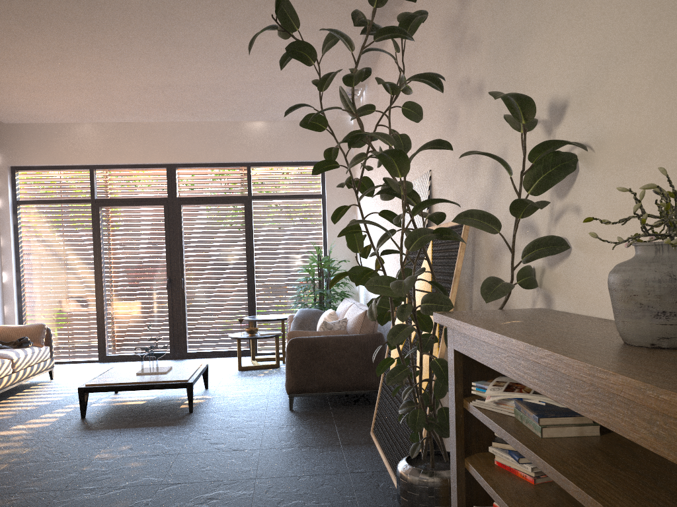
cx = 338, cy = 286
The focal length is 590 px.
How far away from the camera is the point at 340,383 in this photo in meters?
5.48

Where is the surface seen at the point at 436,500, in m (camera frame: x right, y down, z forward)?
(0.45, 0.99, 2.70)

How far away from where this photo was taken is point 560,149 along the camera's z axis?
220 centimetres

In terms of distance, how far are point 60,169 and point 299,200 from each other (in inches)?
138

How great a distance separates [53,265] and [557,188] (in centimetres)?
815

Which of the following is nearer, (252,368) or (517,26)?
(517,26)

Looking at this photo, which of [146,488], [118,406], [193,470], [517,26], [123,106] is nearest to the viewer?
[517,26]

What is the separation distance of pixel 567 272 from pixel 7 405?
5.91 m

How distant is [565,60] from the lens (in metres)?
2.14

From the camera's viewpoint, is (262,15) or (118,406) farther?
(118,406)

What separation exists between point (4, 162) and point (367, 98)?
5.30 m

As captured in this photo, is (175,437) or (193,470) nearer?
(193,470)

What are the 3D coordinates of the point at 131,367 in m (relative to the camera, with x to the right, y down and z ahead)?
(-2.25, 0.89, 6.34)

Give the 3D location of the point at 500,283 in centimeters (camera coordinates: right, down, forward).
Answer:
(60, -1, 218)

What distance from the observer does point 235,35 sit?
5.19 metres

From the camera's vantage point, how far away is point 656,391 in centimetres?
92

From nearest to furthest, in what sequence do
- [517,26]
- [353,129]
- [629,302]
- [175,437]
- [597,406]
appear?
1. [597,406]
2. [629,302]
3. [517,26]
4. [175,437]
5. [353,129]

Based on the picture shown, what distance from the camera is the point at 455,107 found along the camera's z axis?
11.5ft

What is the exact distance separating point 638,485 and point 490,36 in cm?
229

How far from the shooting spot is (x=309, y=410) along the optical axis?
5.46 m

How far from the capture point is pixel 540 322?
1.85m

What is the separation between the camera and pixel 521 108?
208cm

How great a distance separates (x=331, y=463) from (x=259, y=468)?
49 cm
